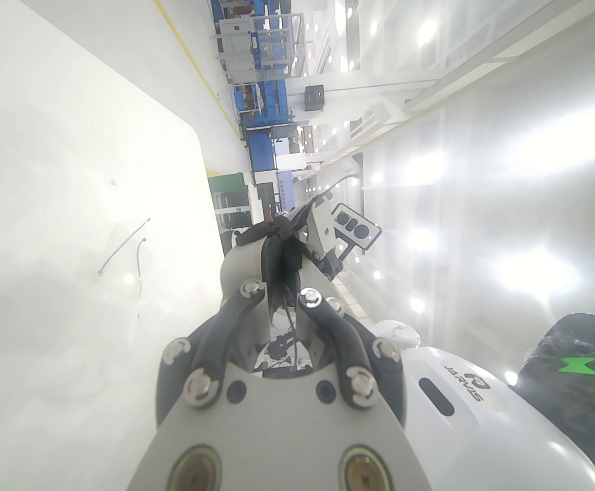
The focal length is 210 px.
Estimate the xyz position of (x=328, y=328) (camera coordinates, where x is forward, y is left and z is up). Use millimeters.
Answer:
(80, -16, -32)

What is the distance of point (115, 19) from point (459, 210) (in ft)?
17.00

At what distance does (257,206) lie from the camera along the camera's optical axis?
2.62 m

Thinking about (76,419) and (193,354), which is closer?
(193,354)

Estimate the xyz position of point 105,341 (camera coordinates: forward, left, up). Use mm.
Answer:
(264, 229, -124)

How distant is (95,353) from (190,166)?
0.51m

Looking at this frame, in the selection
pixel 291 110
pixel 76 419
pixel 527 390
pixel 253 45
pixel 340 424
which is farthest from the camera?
pixel 291 110

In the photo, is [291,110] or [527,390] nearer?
[527,390]

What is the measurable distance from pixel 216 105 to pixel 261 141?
2334mm

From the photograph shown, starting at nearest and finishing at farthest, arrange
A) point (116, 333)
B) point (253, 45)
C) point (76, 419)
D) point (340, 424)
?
point (340, 424) → point (76, 419) → point (116, 333) → point (253, 45)

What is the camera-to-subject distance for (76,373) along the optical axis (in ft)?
0.73

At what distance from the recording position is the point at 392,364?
70 millimetres

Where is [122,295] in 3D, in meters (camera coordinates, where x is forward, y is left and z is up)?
(0.301, 0.238, -0.074)

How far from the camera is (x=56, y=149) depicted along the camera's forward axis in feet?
0.78

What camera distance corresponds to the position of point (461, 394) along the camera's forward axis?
1.159ft

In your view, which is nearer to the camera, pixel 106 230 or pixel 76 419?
pixel 76 419

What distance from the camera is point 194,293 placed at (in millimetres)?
531

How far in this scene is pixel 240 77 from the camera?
4356 mm

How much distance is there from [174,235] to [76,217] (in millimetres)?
220

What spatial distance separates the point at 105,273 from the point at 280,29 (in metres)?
5.72

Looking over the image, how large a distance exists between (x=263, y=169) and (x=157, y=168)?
6.01 metres

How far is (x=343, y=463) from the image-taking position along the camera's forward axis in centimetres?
4.8

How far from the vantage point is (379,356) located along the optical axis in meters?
0.07
